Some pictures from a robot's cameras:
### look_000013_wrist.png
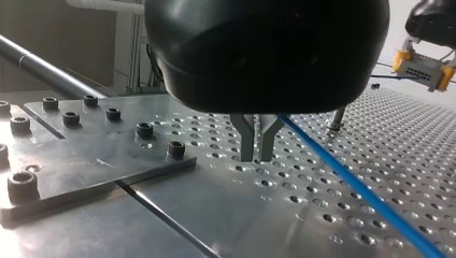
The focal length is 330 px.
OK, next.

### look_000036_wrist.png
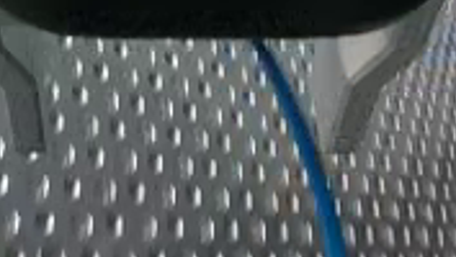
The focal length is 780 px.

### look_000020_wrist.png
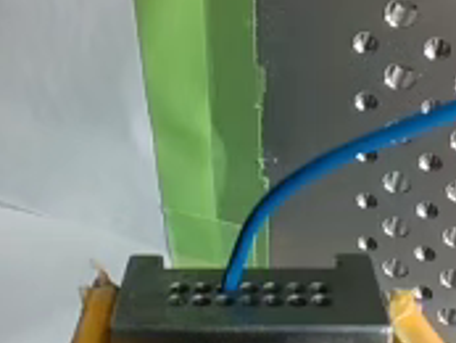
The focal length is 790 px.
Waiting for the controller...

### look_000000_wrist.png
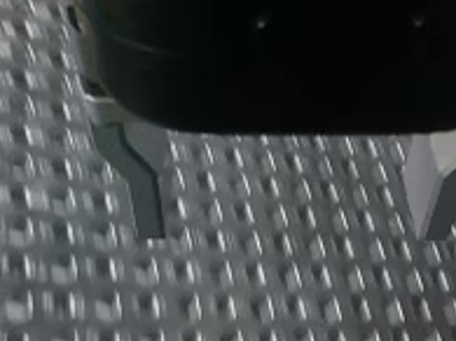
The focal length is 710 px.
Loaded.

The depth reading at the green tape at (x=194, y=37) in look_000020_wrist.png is 253 millimeters.
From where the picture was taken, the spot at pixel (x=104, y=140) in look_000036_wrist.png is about 291 millimeters away.
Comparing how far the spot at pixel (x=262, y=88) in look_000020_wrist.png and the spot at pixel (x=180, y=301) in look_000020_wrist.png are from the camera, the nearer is the spot at pixel (x=180, y=301) in look_000020_wrist.png.
